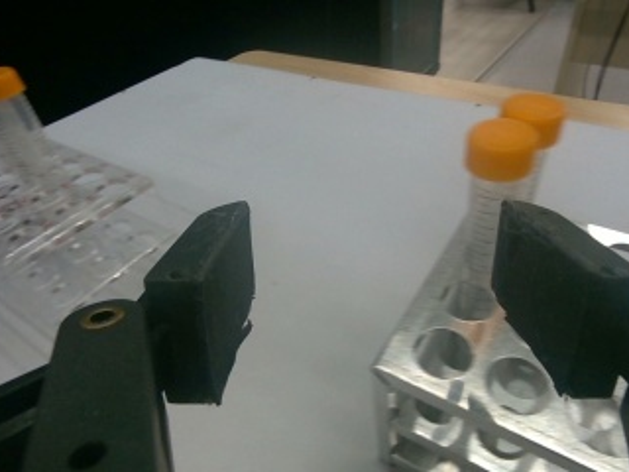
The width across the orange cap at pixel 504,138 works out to two centimetres.
